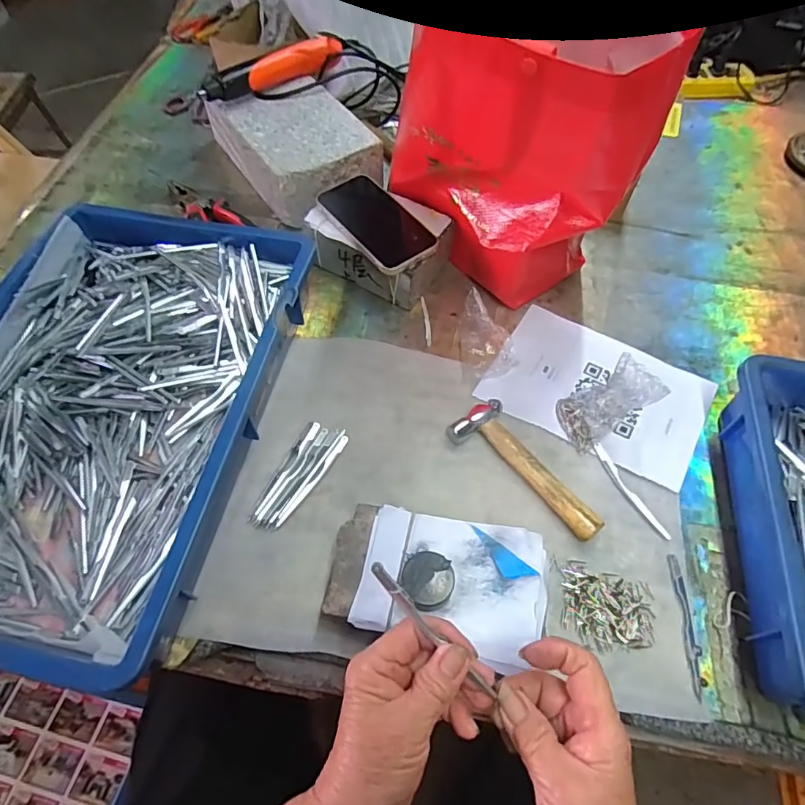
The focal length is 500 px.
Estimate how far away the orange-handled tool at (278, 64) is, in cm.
66.7
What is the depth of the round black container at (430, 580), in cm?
36.8
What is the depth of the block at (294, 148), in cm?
67.3
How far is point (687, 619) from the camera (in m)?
0.406
